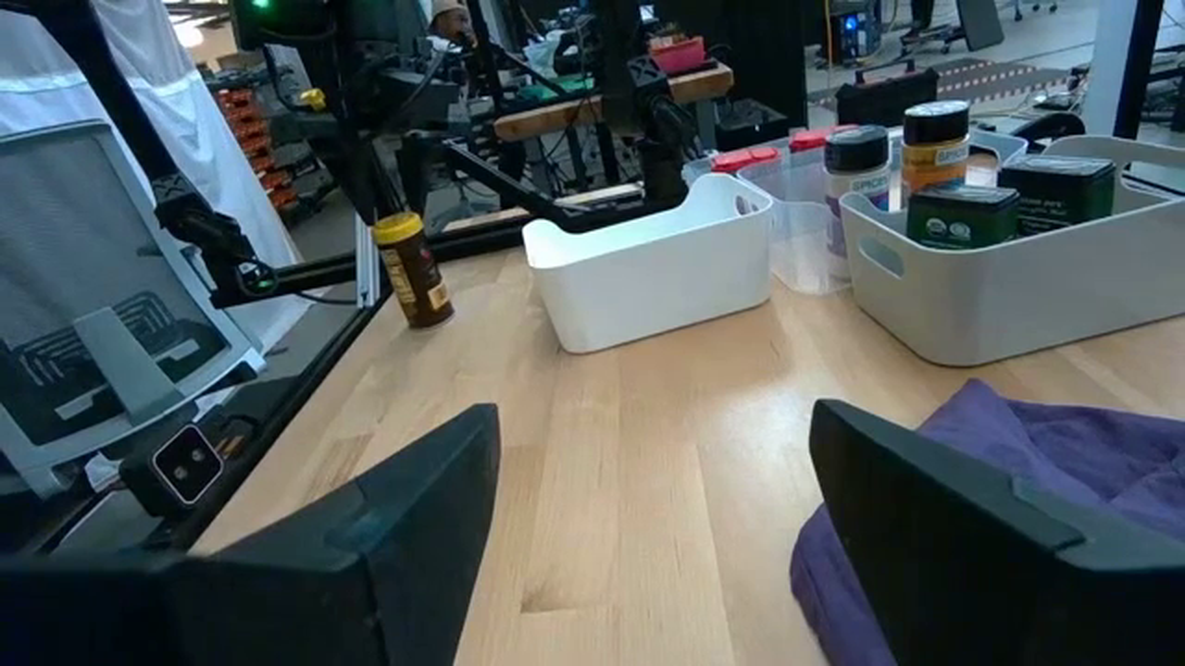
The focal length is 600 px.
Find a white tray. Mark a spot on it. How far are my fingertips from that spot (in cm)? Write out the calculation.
Where the fingertips would meet: pixel (648, 433), depth ≈ 10.9 cm
White tray: pixel (643, 276), depth ≈ 46.2 cm
Ahead = object depth − fingertip depth = 46.2 − 10.9 = 35.3 cm
Right of the fingertips ≈ 3.0 cm
Down from the fingertips ≈ -6.1 cm
Distance = √(ahead² + right² + down²) = √(35.3² + 3.0² + (-6.1)²) = 35.9 cm
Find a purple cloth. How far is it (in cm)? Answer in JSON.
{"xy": [1100, 456], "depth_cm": 28.0}
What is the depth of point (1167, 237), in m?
0.33
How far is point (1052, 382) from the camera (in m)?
0.34
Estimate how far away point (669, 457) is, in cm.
35.6
